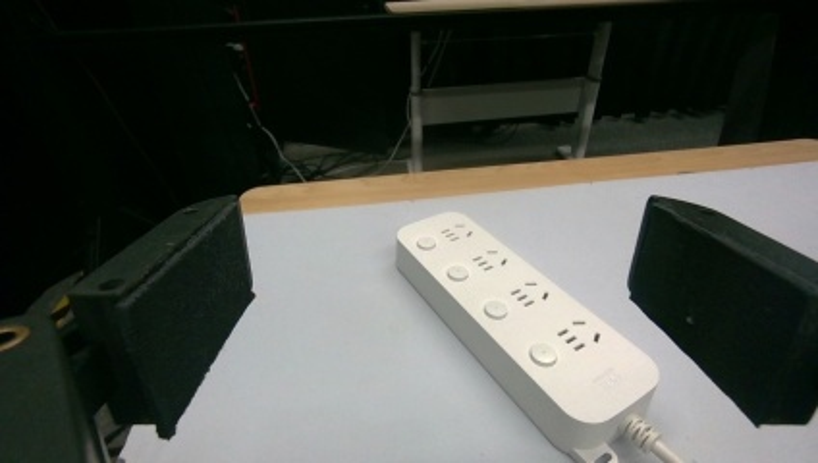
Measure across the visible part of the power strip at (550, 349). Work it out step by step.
Real size ≈ 21.7 cm
Edge pixels: (421, 220), (638, 437)
Size in the image = √((638 - 421)² + (437 - 220)²) = 307 px
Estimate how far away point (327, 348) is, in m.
0.290
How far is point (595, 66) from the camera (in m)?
1.774
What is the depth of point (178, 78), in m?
1.272
